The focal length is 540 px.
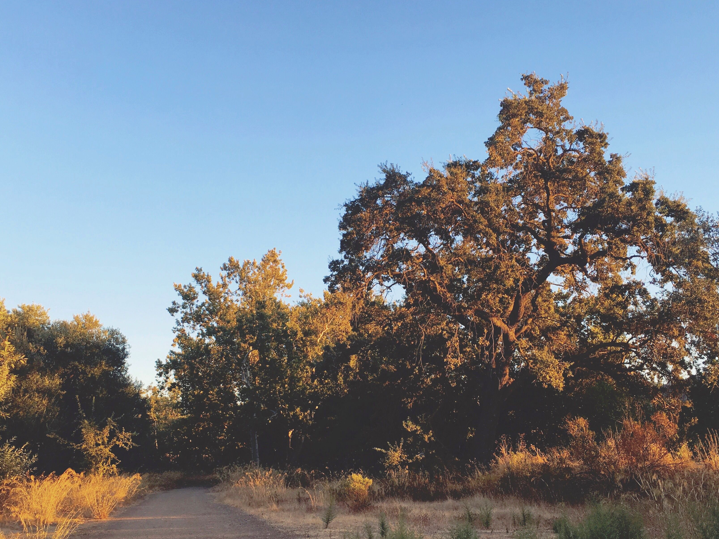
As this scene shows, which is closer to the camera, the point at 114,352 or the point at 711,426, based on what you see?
the point at 711,426

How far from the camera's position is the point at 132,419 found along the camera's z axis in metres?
37.5

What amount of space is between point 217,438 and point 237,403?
26.3 feet

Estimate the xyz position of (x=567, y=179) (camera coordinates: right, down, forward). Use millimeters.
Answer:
(6939, -2991, 18259)

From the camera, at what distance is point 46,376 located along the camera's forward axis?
103 ft

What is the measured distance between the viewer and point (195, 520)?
558 inches

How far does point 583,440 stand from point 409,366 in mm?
8155

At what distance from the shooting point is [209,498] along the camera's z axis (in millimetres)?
24293

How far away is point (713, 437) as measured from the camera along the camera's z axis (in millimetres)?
17233

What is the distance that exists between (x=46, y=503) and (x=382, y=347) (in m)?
12.0

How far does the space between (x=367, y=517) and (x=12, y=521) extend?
8.66 m

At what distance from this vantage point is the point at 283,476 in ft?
73.9

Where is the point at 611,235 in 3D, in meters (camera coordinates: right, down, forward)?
(8.33, -1.10, 17.96)

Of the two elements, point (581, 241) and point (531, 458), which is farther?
point (581, 241)

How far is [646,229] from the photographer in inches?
669

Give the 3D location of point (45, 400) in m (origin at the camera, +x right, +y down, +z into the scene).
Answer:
(-17.43, 7.29, 30.03)

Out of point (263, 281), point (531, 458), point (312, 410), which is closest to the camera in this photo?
point (531, 458)

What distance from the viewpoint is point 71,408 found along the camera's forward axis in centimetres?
3311

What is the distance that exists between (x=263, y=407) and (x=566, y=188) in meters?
24.7

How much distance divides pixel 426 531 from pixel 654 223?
13.0 meters

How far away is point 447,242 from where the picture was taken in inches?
742

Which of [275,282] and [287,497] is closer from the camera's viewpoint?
[287,497]

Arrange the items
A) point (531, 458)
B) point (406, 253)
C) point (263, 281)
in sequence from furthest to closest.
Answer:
point (263, 281), point (406, 253), point (531, 458)
